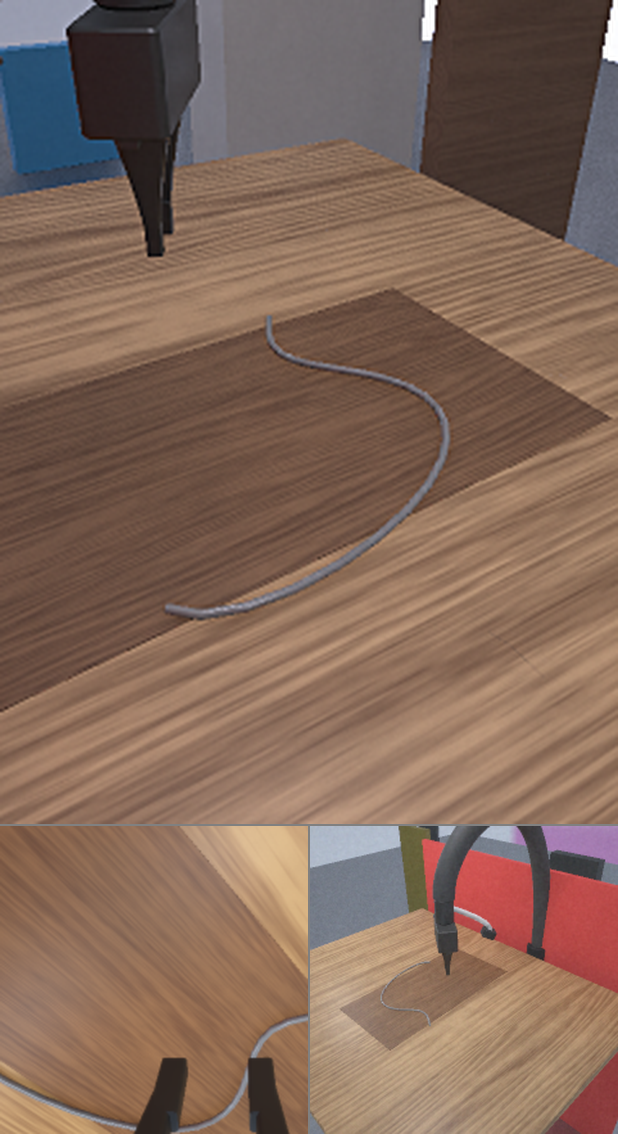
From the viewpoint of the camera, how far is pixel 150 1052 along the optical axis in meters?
0.314

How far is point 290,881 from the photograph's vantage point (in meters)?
0.202

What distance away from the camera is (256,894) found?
21.3cm

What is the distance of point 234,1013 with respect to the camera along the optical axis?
0.274 metres

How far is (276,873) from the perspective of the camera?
0.202 metres

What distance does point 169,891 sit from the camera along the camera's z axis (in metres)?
0.225
